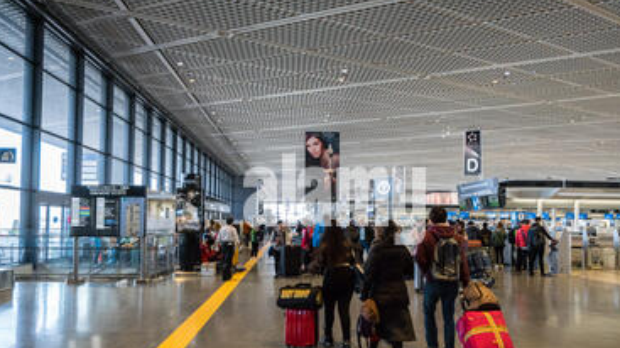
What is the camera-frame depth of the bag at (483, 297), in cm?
436.7
